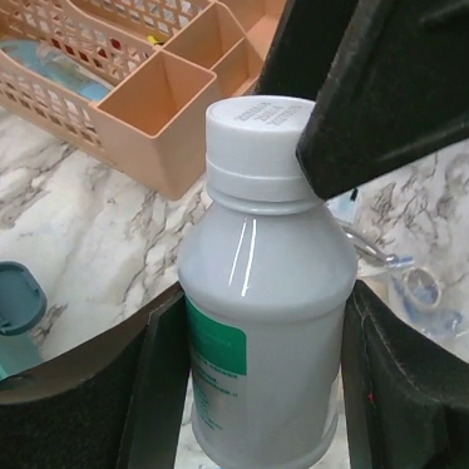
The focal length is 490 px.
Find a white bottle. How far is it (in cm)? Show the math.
Pixel: (267, 261)
Endpoints: (182, 287), (351, 287)
Span in the image = 351 − 182 = 169 px
Real span ≈ 4.0 cm
Distance = focal length × real span / span in the image = 490 × 4.0 / 169 = 11.6 cm
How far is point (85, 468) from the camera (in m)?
0.064
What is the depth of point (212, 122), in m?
0.105
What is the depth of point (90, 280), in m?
0.411
